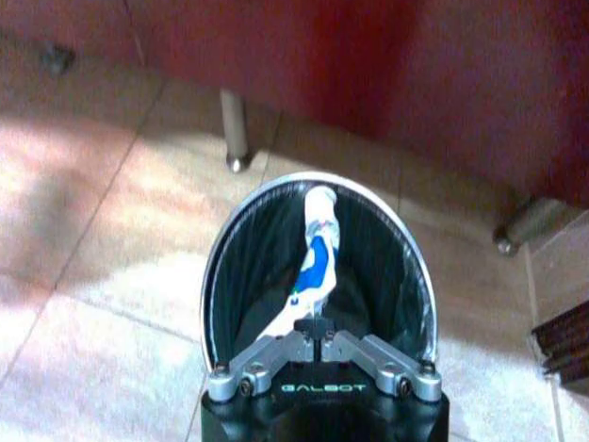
**In terms of depth, which comes first from the camera: pixel <464, 427> or pixel <471, 245>?**
pixel <464, 427>

**ok so pixel <575, 19> and pixel <92, 24>, which one is further away from the camera in this shot**
pixel <92, 24>

**Length of the straight line joining pixel <432, 247> and pixel <470, 152>, in centimeters?**
approximately 22.2 cm

**What's the depth to pixel <86, 200>, in centimeters?**
approximately 63.9 cm

